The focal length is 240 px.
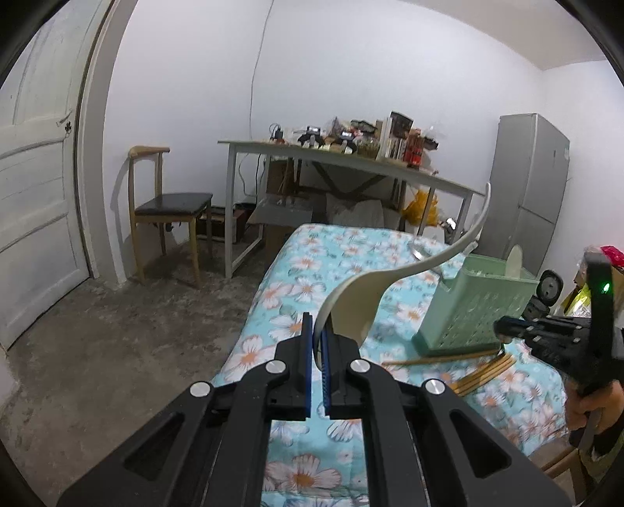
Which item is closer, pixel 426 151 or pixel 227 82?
pixel 227 82

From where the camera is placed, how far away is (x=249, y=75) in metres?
1.753

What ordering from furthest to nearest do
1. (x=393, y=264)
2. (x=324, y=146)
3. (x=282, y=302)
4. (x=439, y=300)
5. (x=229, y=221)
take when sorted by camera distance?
(x=324, y=146) → (x=229, y=221) → (x=393, y=264) → (x=282, y=302) → (x=439, y=300)

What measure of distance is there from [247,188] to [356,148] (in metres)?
1.158

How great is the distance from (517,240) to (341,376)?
2286mm

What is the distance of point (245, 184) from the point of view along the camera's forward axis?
6.679 feet

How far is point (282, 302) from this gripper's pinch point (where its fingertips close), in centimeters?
23.8

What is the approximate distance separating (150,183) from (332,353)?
145.2 cm

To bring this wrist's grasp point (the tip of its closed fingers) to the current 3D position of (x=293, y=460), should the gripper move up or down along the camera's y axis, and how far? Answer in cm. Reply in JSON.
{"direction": "down", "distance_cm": 14.6}

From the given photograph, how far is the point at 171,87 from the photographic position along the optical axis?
944mm

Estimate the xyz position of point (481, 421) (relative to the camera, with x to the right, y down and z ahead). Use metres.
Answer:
(0.050, 0.047, 0.046)

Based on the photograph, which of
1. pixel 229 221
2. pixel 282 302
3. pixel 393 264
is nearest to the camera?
pixel 282 302

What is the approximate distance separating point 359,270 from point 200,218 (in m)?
1.417

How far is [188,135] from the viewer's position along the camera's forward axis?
1.290 m

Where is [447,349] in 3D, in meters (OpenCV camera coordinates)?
(0.193, 0.123, 0.290)

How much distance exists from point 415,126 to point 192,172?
1949 mm

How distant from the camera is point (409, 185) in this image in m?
1.952

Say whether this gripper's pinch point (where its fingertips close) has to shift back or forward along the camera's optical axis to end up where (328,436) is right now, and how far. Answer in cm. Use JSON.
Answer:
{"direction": "forward", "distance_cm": 5.3}

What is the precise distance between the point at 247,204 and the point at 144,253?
42.54 inches

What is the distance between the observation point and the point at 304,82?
180.9cm

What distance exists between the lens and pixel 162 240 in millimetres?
1302

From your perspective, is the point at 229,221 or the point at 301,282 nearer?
the point at 301,282

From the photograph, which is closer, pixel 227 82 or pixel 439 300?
pixel 439 300

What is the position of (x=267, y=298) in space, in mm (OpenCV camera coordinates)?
(-72, 56, 377)

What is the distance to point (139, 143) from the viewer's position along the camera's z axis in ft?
2.942

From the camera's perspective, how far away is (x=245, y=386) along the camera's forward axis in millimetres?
68

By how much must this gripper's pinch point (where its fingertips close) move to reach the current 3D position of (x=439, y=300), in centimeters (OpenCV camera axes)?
(16.8, 1.4, 15.3)
